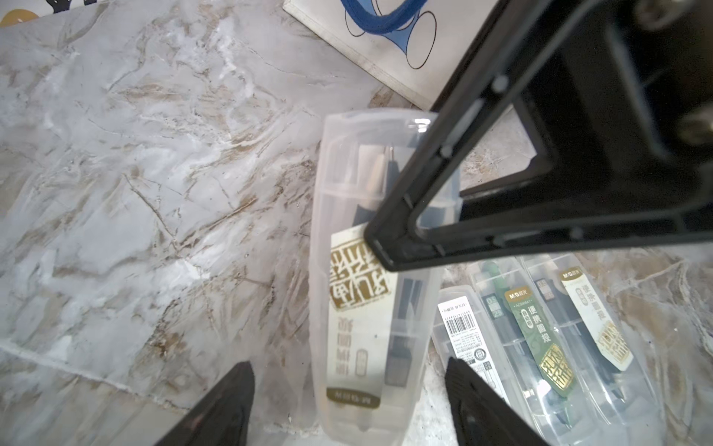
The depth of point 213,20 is 33.2 cm.
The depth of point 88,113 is 27.6 cm.
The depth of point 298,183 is 24.8 cm.
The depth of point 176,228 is 23.1 cm.
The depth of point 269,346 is 19.7 cm.
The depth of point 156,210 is 23.7 cm.
